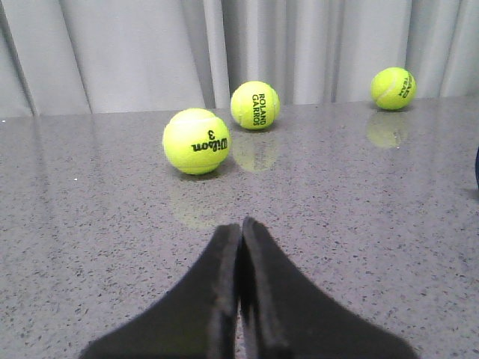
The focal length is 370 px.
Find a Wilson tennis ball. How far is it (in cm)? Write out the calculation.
Pixel: (197, 141)
Opposite edges: (176, 167), (216, 115)
Apparent size = sqrt((216 - 176)**2 + (167 - 115)**2) = 66 px
Real size ~ 6.4 cm
Depth = focal length * real size / apparent size = 370 * 6.4 / 66 = 35.9 cm
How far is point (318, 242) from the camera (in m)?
0.27
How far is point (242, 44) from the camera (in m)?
0.63
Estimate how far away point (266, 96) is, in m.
0.49
